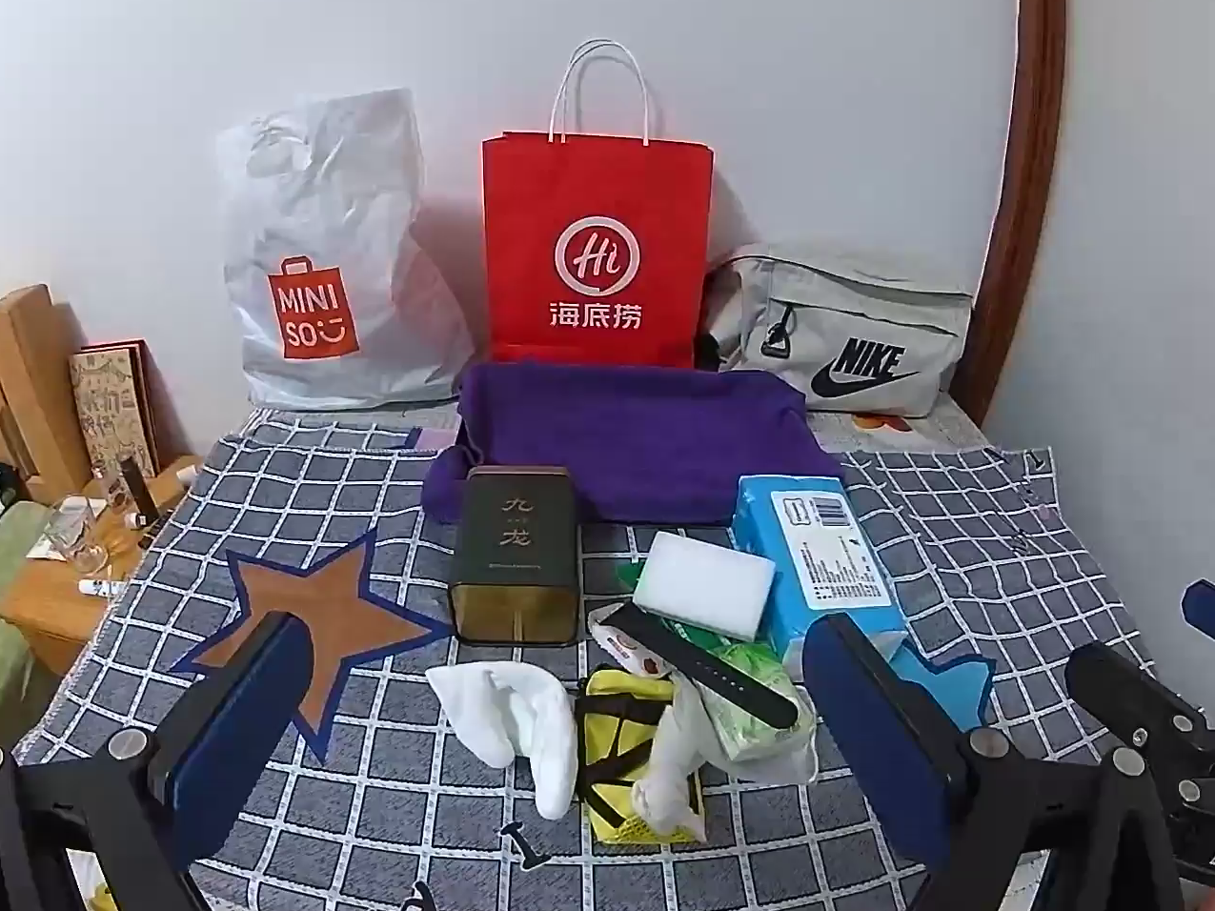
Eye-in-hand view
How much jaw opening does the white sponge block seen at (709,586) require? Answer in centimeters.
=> Approximately 5.1 cm.
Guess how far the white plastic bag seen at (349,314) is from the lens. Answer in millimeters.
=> Its depth is about 517 mm.
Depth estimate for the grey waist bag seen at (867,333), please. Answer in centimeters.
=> It's 59.5 cm away.
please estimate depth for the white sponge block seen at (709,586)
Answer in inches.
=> 13.6 in or so.
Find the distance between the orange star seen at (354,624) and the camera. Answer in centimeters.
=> The camera is 38.1 cm from the orange star seen at (354,624).
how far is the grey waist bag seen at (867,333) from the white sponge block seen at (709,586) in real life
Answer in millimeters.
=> Roughly 420 mm.
